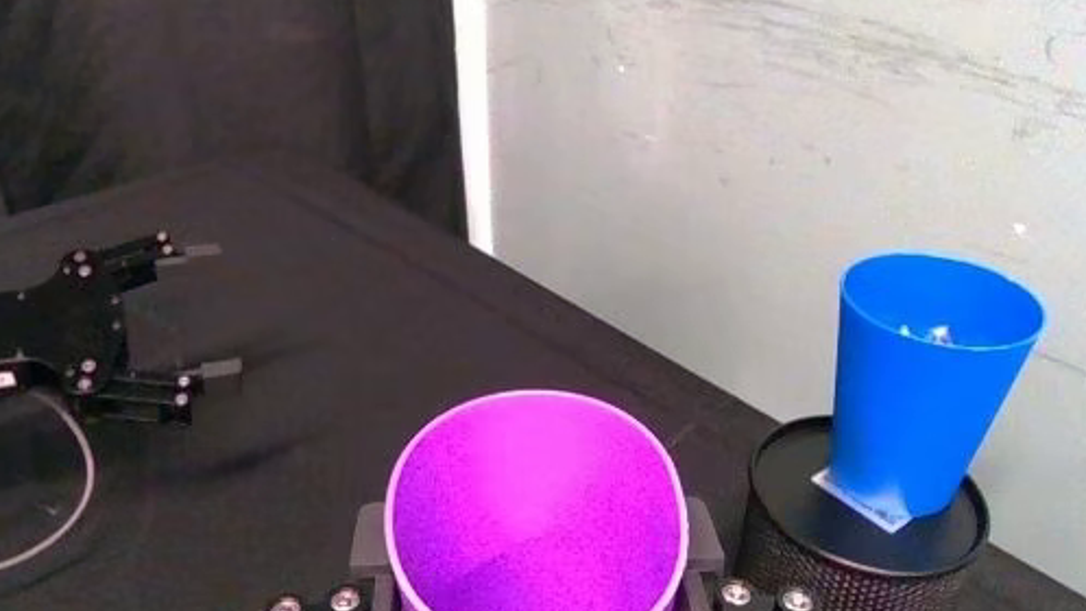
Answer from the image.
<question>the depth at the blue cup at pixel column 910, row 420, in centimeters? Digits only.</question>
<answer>28.7</answer>
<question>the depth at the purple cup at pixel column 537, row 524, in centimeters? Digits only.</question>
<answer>17.3</answer>
